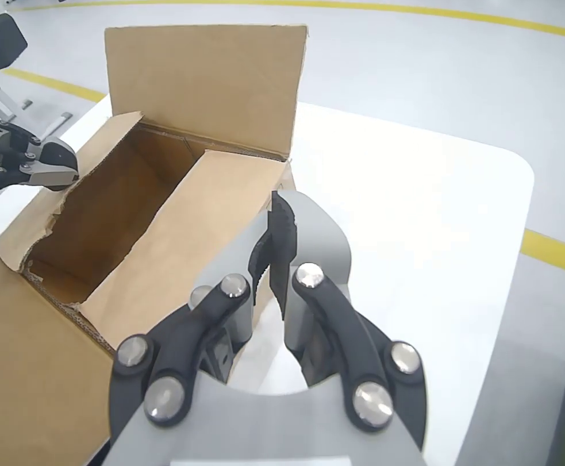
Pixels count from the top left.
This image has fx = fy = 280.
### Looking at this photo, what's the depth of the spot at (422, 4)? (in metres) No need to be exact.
Maybe 1.71 m.

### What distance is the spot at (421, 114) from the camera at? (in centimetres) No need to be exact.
About 127 cm.

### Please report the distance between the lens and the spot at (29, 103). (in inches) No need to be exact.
That's 82 in.

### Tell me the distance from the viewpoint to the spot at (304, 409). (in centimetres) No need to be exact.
Looks like 6 cm.

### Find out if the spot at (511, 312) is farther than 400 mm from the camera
yes

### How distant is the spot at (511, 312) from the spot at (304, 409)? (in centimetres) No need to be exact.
My estimate is 106 cm.

